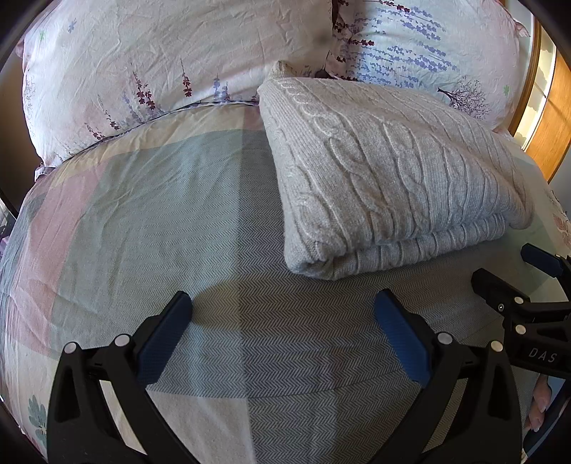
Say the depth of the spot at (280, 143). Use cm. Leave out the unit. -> 10.9
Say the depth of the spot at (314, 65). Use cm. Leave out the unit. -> 23.4
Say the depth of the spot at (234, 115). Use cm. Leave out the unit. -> 23.7
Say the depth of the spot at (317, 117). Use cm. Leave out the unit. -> 10.2
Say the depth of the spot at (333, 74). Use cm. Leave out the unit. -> 25.3
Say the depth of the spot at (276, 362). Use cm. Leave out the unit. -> 10.1
